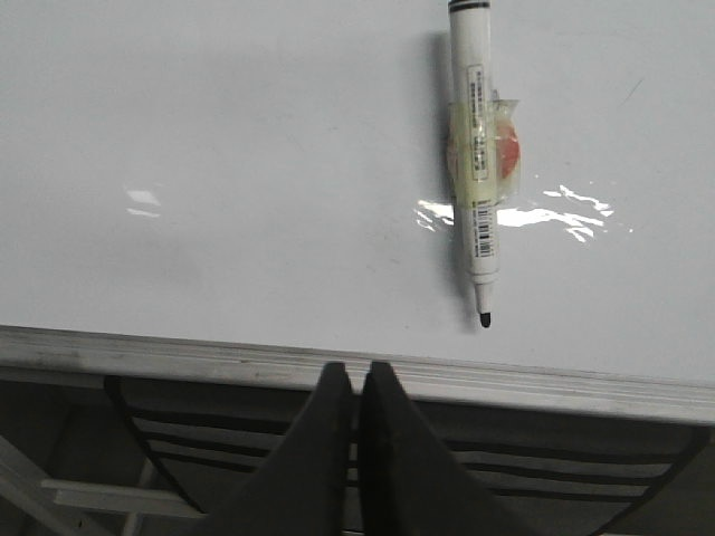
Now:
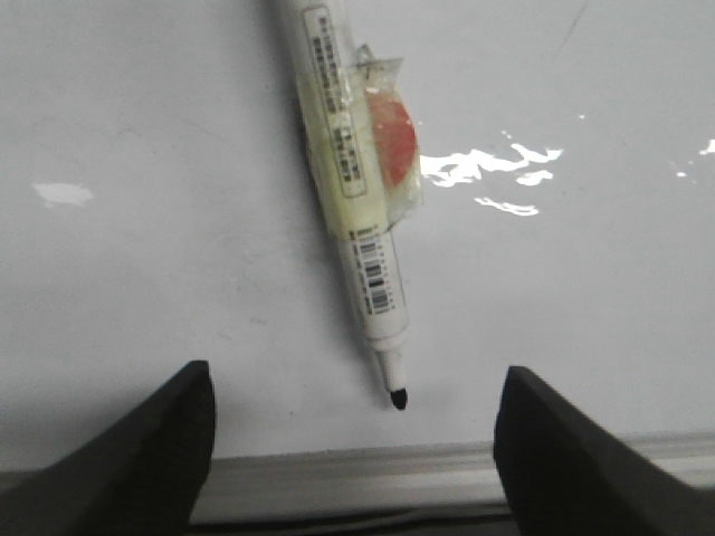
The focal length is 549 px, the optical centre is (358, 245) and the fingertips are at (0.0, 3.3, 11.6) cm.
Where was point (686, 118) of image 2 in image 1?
[703, 160]
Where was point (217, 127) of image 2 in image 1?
[390, 133]
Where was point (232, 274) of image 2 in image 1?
[383, 227]
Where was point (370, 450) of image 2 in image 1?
[456, 361]
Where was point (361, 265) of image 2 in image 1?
[476, 223]
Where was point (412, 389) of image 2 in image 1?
[494, 317]
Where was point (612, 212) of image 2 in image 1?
[646, 216]
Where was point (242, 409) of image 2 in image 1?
[375, 319]
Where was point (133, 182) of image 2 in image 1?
[332, 160]
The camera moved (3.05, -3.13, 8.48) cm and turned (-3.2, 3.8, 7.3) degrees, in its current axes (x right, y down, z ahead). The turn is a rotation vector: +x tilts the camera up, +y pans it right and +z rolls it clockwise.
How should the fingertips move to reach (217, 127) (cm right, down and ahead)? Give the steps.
Match in image 1: (390, 133)
Lens distortion: small
With the camera's turn undone = (390, 133) rotated by (3.2, -3.8, -7.3) degrees = (337, 100)
Parallax in x = 337 − 217 = 120 px
Pixels from centre = 337 − 358 = -21 px
Depth = (focal length × move right − pixels from centre × move ahead) / parallax = (549 × 3.05 − (-21) × 8.48) / 120 = (1674.45 − (-178.08)) / 120 = 1852.53 / 120 = 15.4 cm
Right of the camera = (x − centre x) × depth / focal length = (217 − 358) × 15.4 / 549 = -4.0 cm
Down from the camera = (y − centre y) × depth / focal length = (127 − 245) × 15.4 / 549 = -3.3 cm
From the fingertips = (right, down, depth) − fingertips = (-4.0, -3.3, 15.4) − (0.0, 3.3, 11.6) = (-4.0, -6.6, 3.8) cm
If I closed now, would that point be between the fingertips? no
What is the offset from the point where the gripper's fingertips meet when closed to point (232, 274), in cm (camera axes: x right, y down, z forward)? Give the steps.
Match in image 1: (383, 227)
Lens distortion: small
With the camera's turn undone = (383, 227) rotated by (3.2, -3.8, -7.3) degrees = (342, 196)
Parallax in x = 342 − 232 = 110 px
Pixels from centre = 342 − 358 = -16 px
Depth = (focal length × move right − pixels from centre × move ahead) / parallax = (549 × 3.05 − (-16) × 8.48) / 110 = (1674.45 − (-135.68)) / 110 = 1810.13 / 110 = 16.5 cm
Right of the camera = (x − centre x) × depth / focal length = (232 − 358) × 16.5 / 549 = -3.8 cm
Down from the camera = (y − centre y) × depth / focal length = (274 − 245) × 16.5 / 549 = 0.9 cm
From the fingertips = (right, down, depth) − fingertips = (-3.8, 0.9, 16.5) − (0.0, 3.3, 11.6) = (-3.8, -2.4, 4.9) cm
If I closed now, would that point be between the fingertips? no
